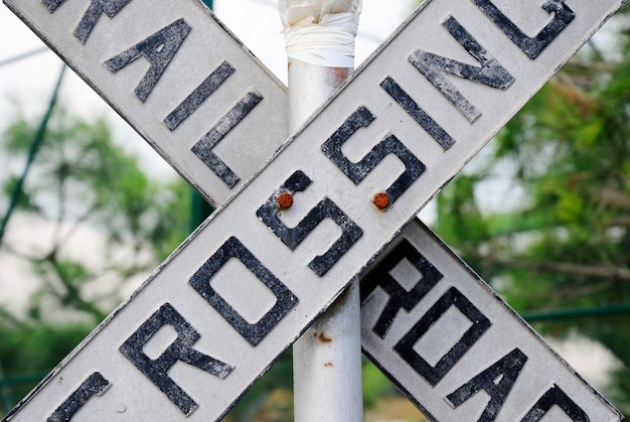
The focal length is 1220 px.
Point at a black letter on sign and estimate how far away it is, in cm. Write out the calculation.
Location: (170, 356)
Edges: (144, 322), (197, 405)
Span in pixels = sqrt((197 - 144)^2 + (405 - 322)^2) = 98 px
Actual span: about 16.0 cm
Depth = focal length * actual span / span in pixels = 1220 * 16.0 / 98 = 199.2 cm
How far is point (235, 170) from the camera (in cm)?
216.5
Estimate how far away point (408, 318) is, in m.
2.17
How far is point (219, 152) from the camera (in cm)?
216.7
